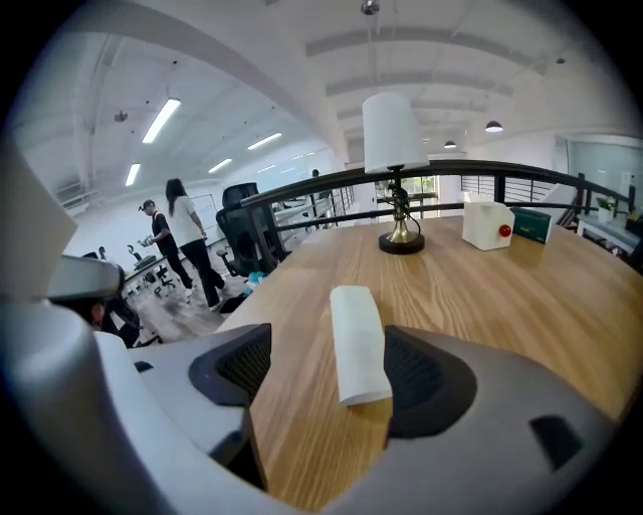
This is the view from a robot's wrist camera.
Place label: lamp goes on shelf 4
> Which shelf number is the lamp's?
Shelf 4
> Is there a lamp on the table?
Yes, a lamp stands on the table.
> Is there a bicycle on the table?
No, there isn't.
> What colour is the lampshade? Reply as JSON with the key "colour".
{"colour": "white"}
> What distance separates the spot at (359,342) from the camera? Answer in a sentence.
Looking through the camera, the spot at (359,342) is about 14.9 cm away.
